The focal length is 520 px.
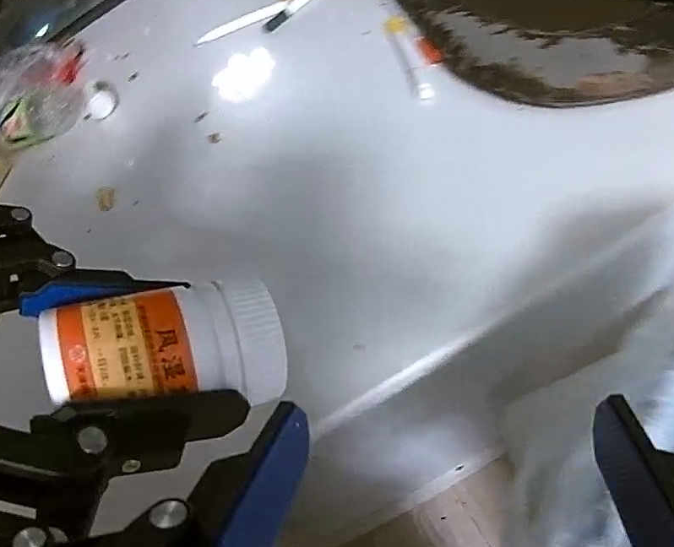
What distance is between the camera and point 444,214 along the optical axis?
328 mm

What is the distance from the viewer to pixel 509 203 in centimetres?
31.6

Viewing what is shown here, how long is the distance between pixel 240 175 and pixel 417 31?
0.20 meters

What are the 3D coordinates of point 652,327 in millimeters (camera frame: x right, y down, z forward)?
(114, 20, 162)

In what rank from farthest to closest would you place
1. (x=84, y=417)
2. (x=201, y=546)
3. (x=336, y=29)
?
1. (x=336, y=29)
2. (x=84, y=417)
3. (x=201, y=546)

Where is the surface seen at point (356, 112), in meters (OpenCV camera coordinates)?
(0.013, -0.129, 0.404)

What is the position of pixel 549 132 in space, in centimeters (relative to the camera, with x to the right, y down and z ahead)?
(14.7, -10.2, 33.6)

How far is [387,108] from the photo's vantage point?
0.40m

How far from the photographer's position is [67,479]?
94mm

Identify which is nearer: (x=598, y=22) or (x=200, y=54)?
(x=598, y=22)

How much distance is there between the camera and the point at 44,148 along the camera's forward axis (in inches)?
22.20

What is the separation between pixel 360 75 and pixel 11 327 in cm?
39.7

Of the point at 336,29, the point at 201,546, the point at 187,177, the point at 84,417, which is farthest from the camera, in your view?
the point at 336,29

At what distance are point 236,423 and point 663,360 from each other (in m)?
0.14

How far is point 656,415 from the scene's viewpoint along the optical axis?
13.9 cm

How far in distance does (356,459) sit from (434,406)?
0.08 meters

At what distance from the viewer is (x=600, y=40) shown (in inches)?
12.58

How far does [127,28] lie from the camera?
2.172ft

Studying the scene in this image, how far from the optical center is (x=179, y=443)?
4.82 inches

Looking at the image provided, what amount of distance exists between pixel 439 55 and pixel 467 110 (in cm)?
6.8

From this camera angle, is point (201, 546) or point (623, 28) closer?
point (201, 546)

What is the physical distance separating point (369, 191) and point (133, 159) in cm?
26.0

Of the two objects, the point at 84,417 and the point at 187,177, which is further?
the point at 187,177
